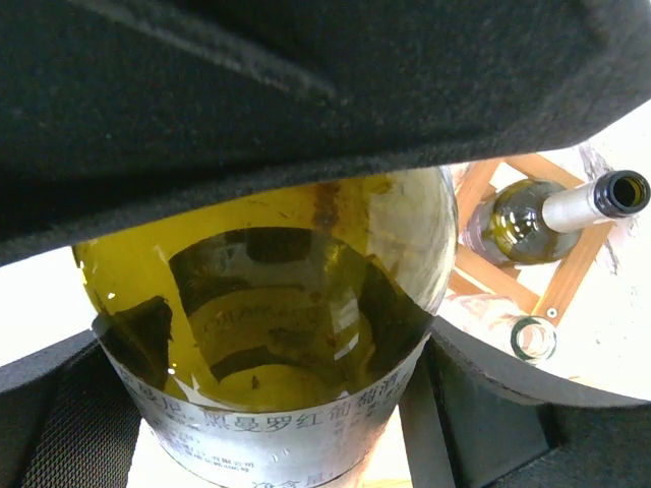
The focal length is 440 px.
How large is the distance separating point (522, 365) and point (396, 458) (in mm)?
363

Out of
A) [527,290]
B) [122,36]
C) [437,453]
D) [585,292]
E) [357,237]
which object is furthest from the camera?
[585,292]

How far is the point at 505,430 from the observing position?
0.067 metres

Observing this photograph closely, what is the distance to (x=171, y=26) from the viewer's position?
0.036 m

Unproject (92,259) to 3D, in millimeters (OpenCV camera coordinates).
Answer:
(-37, 3, 68)

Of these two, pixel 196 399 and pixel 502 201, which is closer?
pixel 196 399

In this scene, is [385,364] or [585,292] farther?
[585,292]

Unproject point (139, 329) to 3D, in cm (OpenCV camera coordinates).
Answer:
(-2.9, 1.3, 6.7)

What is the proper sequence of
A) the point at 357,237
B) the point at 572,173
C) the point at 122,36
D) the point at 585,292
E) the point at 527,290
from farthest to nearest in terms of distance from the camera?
1. the point at 585,292
2. the point at 572,173
3. the point at 527,290
4. the point at 357,237
5. the point at 122,36

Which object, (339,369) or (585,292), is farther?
(585,292)

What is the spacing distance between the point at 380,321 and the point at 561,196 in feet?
0.956

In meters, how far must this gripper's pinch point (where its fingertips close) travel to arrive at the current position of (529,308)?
0.290

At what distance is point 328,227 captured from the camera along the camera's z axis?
0.066m

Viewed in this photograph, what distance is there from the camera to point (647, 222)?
1.194 ft

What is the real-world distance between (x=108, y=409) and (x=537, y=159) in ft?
1.273

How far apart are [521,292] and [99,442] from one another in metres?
0.349

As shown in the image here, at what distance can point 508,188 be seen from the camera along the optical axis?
1.247 feet

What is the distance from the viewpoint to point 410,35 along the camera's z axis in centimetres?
4.1

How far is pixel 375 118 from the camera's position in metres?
0.045

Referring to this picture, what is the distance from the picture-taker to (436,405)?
97 mm

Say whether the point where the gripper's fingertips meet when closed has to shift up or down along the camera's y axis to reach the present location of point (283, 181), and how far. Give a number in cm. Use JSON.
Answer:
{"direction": "up", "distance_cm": 2.8}

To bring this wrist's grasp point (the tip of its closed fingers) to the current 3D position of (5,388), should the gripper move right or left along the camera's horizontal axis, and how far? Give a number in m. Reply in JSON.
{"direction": "left", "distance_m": 0.035}

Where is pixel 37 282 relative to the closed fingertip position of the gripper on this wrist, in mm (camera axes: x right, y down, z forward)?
(-278, 18, 281)

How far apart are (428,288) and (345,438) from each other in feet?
0.114

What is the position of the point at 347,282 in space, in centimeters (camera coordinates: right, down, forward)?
(0.3, 0.6, 6.7)

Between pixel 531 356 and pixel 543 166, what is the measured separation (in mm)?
180

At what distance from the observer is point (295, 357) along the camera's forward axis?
6.8 centimetres
